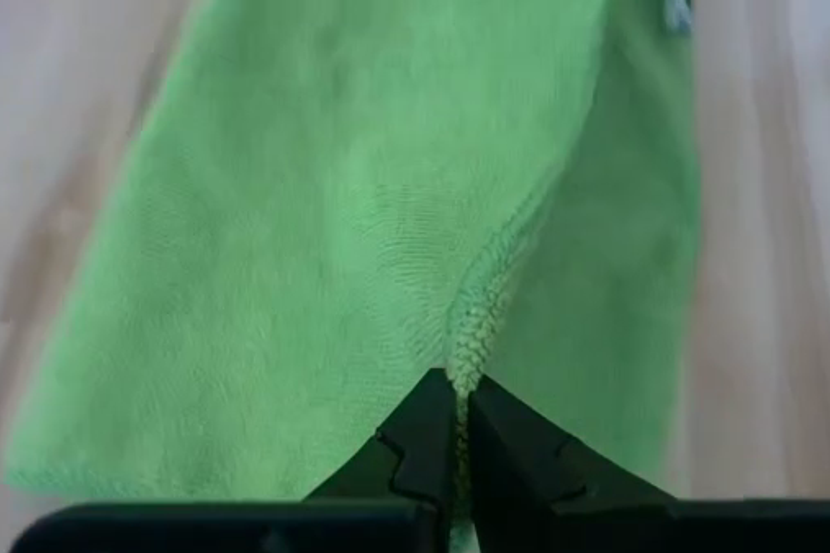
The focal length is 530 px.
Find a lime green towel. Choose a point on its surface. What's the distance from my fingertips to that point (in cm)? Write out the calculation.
Where the fingertips would meet: pixel (456, 392), depth ≈ 11.0 cm
Lime green towel: pixel (378, 139), depth ≈ 19.9 cm
Ahead = object depth - fingertip depth = 19.9 - 11.0 = 8.9 cm
Right of the fingertips ≈ -2.1 cm
Down from the fingertips ≈ -7.9 cm
Straight-line distance = √(ahead² + right² + down²) = √(8.9² + (-2.1)² + (-7.9)²) = 12.1 cm
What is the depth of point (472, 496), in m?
0.090
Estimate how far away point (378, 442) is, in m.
0.073
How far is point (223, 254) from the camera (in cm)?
17.9
